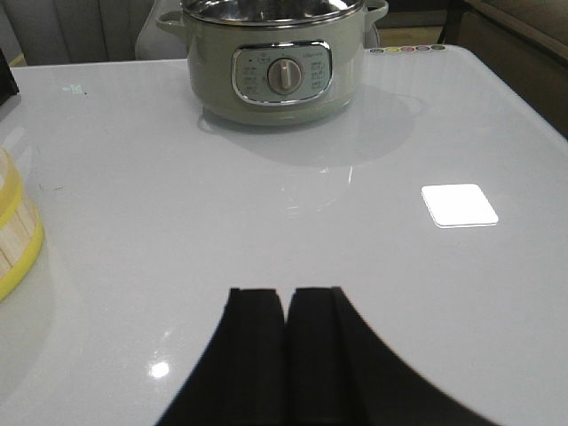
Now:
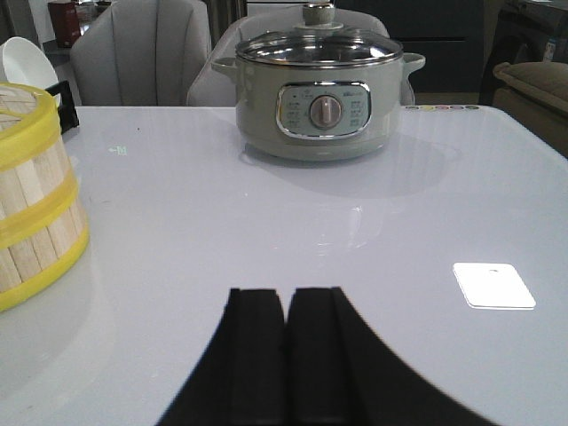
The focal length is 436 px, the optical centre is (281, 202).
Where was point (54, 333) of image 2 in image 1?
[18, 350]
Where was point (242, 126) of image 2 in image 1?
[197, 91]
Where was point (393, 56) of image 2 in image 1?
[355, 7]
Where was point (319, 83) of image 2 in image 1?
[277, 45]
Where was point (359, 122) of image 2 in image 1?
[321, 85]
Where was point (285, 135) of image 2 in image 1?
[244, 102]
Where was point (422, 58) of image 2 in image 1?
[385, 4]
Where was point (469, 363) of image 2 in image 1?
[432, 347]
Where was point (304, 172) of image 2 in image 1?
[267, 139]
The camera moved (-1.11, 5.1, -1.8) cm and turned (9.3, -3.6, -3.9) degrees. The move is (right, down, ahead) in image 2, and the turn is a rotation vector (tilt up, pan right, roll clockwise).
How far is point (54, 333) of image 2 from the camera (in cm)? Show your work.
In image 1: (18, 350)
Lens distortion: small
Corrected for the turn = (18, 350) rotated by (-9.3, 3.6, 3.9) degrees = (26, 408)
Disparity in y = 408 - 333 = 75 px
Pixels from centre = 408 - 202 = 206 px
Depth = (focal length × move down - pixels from centre × move ahead) / disparity = (436 × 5.1 - 206 × (-1.8)) / 75 = (2223.6 - (-370.8)) / 75 = 2594.4 / 75 = 34.6 cm
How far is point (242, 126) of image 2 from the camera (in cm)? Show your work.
In image 1: (197, 91)
Lens distortion: small
Corrected for the turn = (197, 91) rotated by (-9.3, 3.6, 3.9) degrees = (232, 160)
Disparity in y = 160 - 126 = 34 px
Pixels from centre = 160 - 202 = -42 px
Depth = (focal length × move down - pixels from centre × move ahead) / disparity = (436 × 5.1 - (-42) × (-1.8)) / 34 = (2223.6 - 75.6) / 34 = 2148 / 34 = 63.2 cm
